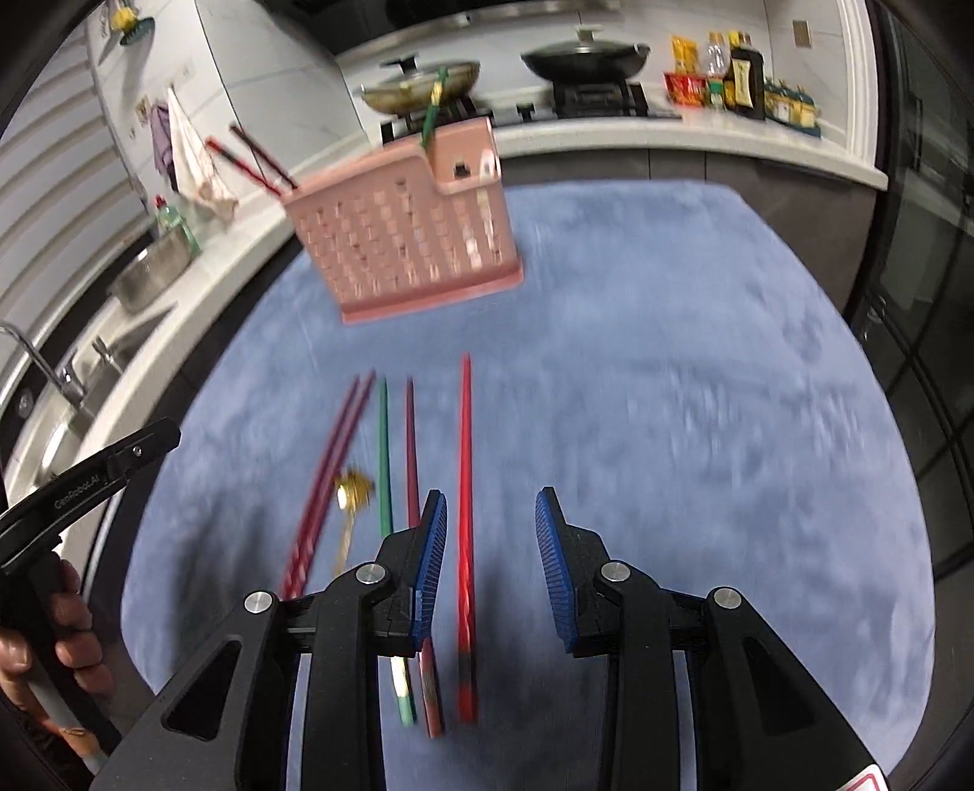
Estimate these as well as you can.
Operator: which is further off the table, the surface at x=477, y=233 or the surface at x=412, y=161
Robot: the surface at x=412, y=161
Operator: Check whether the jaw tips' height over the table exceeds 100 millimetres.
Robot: no
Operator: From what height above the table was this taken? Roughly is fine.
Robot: approx. 193 millimetres
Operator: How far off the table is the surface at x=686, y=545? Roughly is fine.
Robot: approx. 0 millimetres
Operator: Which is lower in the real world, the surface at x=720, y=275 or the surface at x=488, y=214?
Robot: the surface at x=720, y=275
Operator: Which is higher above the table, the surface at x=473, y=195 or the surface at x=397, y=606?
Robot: the surface at x=397, y=606
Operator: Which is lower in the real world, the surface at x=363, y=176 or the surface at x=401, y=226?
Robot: the surface at x=401, y=226
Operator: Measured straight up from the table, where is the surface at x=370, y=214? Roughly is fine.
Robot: approx. 103 millimetres
